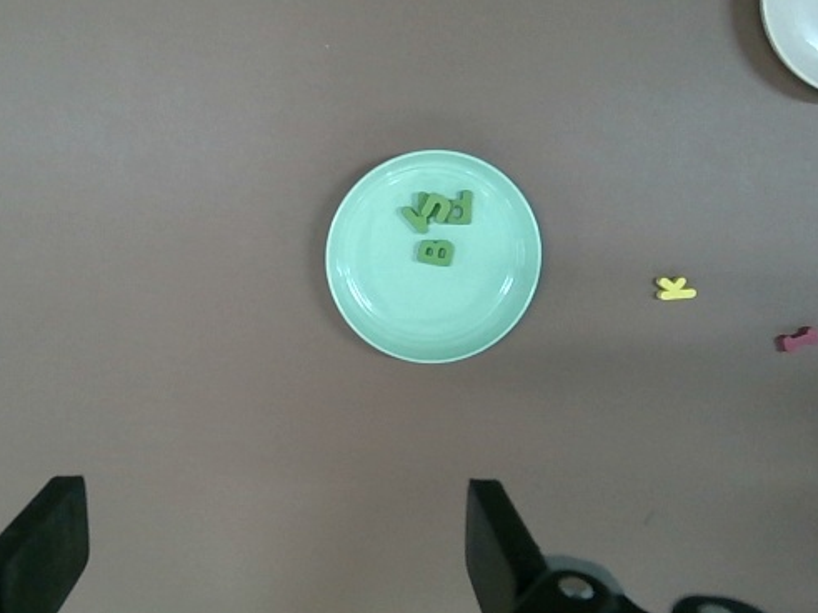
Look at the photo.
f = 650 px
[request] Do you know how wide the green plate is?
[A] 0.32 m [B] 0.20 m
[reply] B
